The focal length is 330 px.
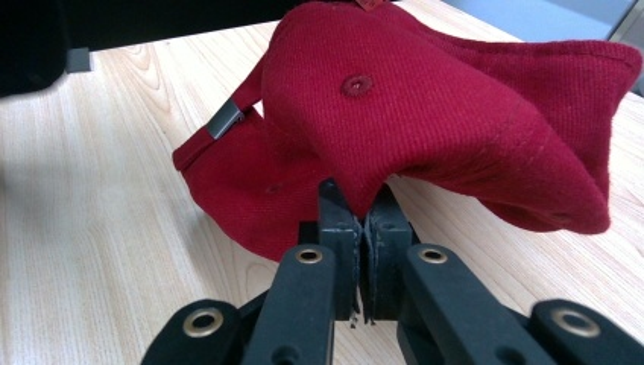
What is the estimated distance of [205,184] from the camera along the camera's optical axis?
180 mm

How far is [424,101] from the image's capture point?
82 mm

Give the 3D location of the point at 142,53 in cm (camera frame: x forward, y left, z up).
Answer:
(34.7, 18.9, 13.7)

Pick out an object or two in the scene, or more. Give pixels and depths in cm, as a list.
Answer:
- cap [424, 107]: 8.1 cm

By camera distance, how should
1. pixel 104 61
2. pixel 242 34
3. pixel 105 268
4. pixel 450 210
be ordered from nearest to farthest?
pixel 105 268 → pixel 450 210 → pixel 104 61 → pixel 242 34

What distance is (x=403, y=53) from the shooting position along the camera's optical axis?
3.39 inches

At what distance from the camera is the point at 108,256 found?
0.190 m

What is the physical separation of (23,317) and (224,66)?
0.266 metres

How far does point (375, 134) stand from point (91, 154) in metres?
0.245

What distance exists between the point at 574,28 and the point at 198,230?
1.491 metres

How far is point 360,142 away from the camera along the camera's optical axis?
0.084 meters

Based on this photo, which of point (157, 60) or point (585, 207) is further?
point (157, 60)

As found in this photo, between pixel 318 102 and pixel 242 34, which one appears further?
pixel 242 34

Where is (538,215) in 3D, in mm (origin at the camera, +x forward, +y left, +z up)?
(121, -81, -12)

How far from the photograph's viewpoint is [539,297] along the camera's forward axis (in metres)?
0.194

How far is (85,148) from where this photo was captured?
0.810 ft

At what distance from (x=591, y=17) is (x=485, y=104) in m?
1.477

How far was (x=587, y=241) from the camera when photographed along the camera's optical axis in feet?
0.740
